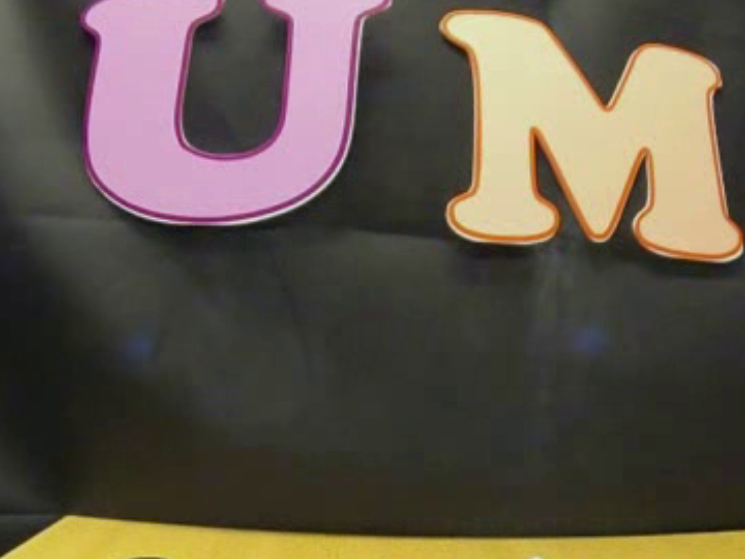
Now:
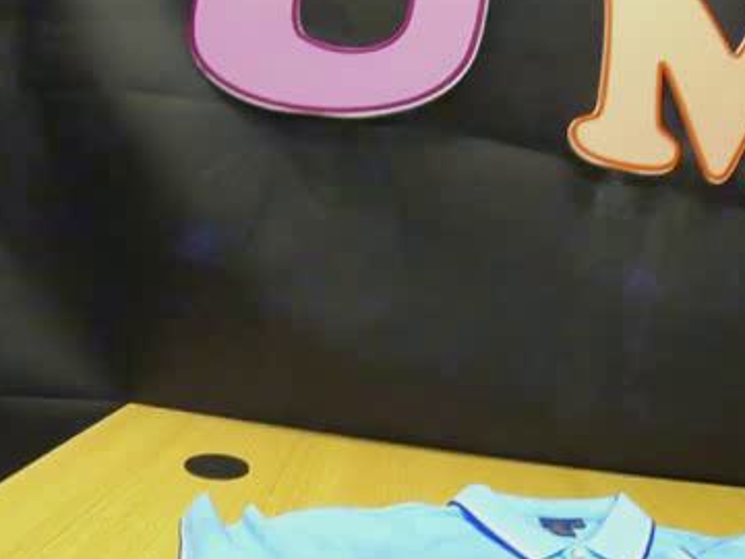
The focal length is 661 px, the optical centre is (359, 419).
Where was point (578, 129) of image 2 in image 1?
[455, 209]
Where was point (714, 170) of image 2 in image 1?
[597, 229]
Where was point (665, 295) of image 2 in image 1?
[560, 358]
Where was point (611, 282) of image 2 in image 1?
[505, 353]
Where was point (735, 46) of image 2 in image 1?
[606, 99]
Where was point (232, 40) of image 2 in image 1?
[123, 156]
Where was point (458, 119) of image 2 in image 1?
[341, 212]
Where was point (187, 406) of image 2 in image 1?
[119, 515]
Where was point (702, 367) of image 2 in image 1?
[610, 422]
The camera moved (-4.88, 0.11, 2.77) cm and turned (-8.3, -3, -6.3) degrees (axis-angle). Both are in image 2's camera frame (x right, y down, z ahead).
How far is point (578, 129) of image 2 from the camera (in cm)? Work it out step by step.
Same point in image 1: (455, 209)
Lens distortion: too large to triangulate
Depth by eye ≈ 52.0 cm
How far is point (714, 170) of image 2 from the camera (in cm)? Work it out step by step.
Same point in image 1: (597, 229)
Lens distortion: too large to triangulate
Depth by eye ≈ 51.7 cm
